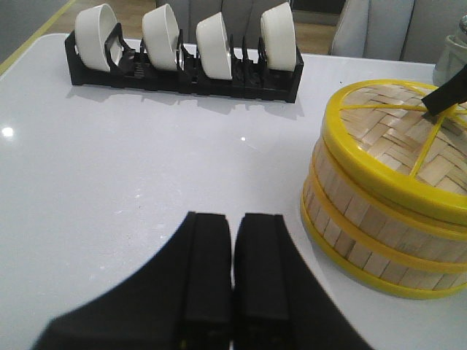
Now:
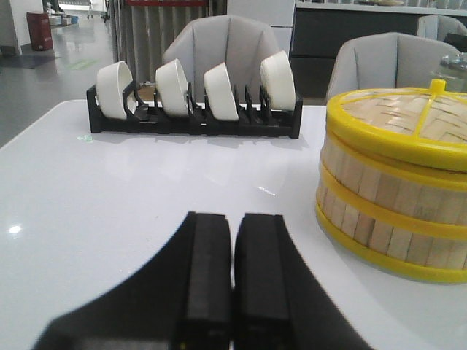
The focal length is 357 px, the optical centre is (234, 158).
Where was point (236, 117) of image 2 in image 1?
[229, 77]
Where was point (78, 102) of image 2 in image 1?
[57, 37]
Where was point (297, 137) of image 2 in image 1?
[293, 102]
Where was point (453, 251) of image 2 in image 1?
[427, 278]
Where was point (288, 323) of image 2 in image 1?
on the gripper
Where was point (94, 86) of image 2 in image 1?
[73, 33]
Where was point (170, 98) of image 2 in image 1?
[158, 51]
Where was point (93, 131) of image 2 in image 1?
[73, 83]
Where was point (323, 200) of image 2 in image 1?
[309, 202]
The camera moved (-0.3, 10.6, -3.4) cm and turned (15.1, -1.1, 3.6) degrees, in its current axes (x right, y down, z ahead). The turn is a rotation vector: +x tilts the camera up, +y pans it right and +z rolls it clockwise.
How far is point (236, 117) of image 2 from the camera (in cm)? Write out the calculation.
Match in image 1: (229, 77)
Lens distortion: small
Corrected for the turn = (229, 77) rotated by (-15.1, 1.1, -3.6) degrees = (234, 173)
Parallax in y = 173 - 117 = 56 px
Pixels from centre = 173 - 158 = 15 px
Depth = (focal length * move down - pixels from centre * move ahead) / parallax = (357 * 10.6 - 15 * (-3.4)) / 56 = (3784.2 - (-51)) / 56 = 3835.2 / 56 = 68.5 cm
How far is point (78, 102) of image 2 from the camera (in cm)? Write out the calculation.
Match in image 1: (57, 37)
Lens distortion: small
Corrected for the turn = (57, 37) rotated by (-15.1, 1.1, -3.6) degrees = (70, 146)
Parallax in y = 146 - 102 = 44 px
Pixels from centre = 146 - 158 = -12 px
Depth = (focal length * move down - pixels from centre * move ahead) / parallax = (357 * 10.6 - (-12) * (-3.4)) / 44 = (3784.2 - 40.8) / 44 = 3743.4 / 44 = 85.1 cm
